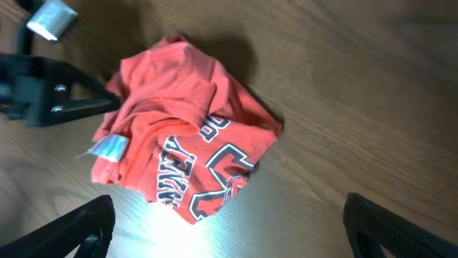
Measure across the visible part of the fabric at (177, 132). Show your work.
Actual span ≈ 18.9 cm
Edge pixels: (139, 191), (221, 65)
Span in pixels = sqrt((221 - 139)^2 + (191 - 65)^2) = 150 px
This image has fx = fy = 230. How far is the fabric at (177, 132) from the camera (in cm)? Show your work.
Depth = focal length * actual span / span in pixels = 230 * 18.9 / 150 = 29.0 cm
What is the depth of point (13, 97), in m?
0.225
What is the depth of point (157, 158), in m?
0.290
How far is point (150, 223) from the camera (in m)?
0.351
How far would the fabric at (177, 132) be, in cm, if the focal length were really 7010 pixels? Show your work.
Depth = focal length * actual span / span in pixels = 7010 * 18.9 / 150 = 883.3 cm
